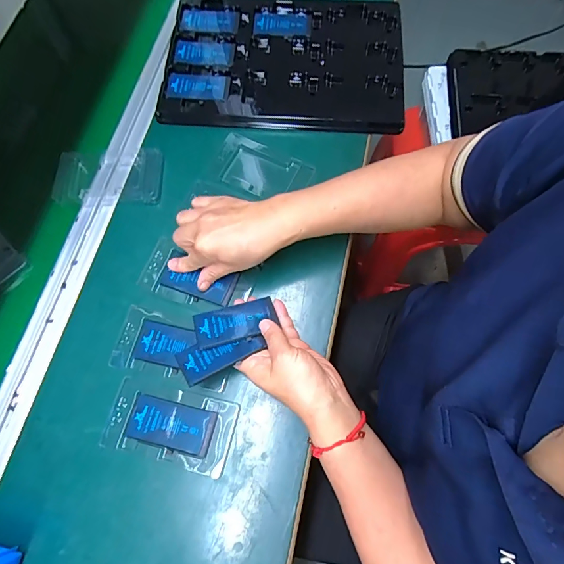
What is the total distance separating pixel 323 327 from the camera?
42.6 centimetres

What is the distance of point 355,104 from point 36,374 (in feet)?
1.679

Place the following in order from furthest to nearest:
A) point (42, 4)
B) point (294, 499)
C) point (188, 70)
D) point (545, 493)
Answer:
point (42, 4)
point (188, 70)
point (294, 499)
point (545, 493)

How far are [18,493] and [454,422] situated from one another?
41.9 centimetres

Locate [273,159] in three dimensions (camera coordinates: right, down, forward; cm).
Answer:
(-1.0, -16.2, 50.1)

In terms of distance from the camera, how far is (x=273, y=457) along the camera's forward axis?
14.94 inches

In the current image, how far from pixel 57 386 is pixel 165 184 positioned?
0.870 feet

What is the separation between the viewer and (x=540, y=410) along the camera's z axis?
194 mm

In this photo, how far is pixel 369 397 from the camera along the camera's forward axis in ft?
1.552

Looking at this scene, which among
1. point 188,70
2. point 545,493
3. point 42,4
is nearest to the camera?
point 545,493

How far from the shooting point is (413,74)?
34.19 inches

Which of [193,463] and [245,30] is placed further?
[245,30]

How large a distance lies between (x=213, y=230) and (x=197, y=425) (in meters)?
0.200

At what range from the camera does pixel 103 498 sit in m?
0.371

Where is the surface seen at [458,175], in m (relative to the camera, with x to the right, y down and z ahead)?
(0.163, -0.097, 0.341)

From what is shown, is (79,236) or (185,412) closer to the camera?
(185,412)

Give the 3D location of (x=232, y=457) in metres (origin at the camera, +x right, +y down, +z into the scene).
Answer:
(-0.050, 0.178, 0.379)

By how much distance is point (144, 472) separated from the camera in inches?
14.80

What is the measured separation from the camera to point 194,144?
19.90 inches

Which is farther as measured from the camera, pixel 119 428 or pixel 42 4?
pixel 42 4

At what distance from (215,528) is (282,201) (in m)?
0.328

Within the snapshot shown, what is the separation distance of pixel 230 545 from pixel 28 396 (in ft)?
0.873

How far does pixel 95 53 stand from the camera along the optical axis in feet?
2.671
